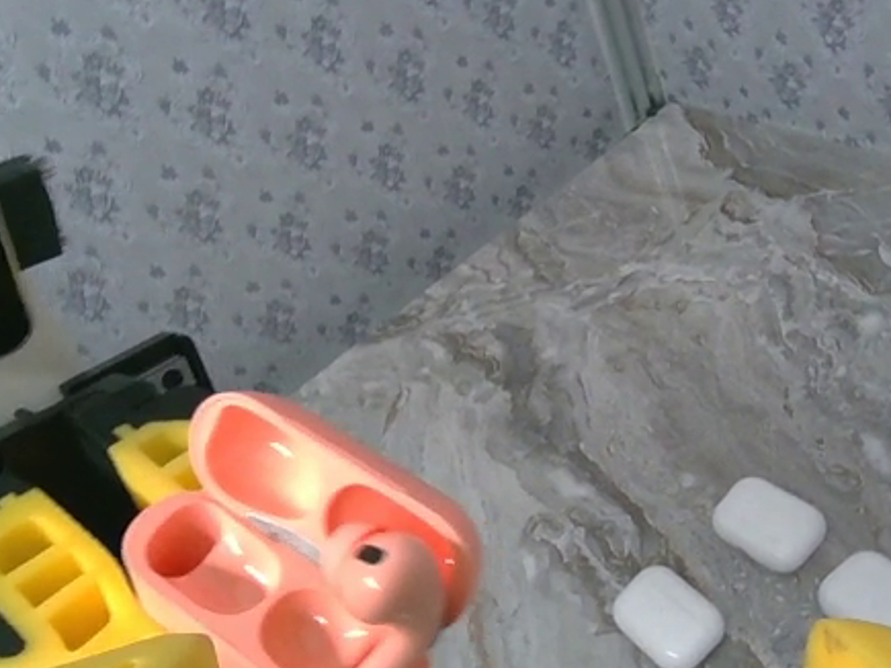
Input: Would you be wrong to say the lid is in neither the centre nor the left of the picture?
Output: yes
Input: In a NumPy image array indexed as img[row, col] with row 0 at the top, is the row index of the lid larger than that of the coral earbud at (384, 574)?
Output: no
